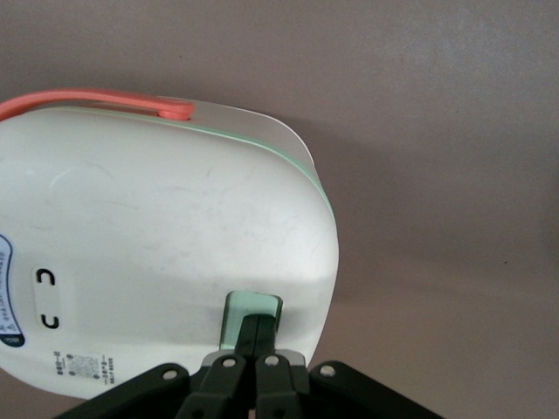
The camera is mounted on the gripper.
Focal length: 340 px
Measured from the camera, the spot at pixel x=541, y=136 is 30.1 cm away.
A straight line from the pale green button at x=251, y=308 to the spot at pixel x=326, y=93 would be 20.7 cm long.
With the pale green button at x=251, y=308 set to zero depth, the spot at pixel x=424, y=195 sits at 17.1 cm.
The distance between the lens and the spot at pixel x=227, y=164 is 13.9 cm.
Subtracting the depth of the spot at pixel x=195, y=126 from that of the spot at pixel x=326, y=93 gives 13.4 cm.
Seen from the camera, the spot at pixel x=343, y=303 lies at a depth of 37.4 cm.
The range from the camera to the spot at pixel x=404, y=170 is 31.5 cm.
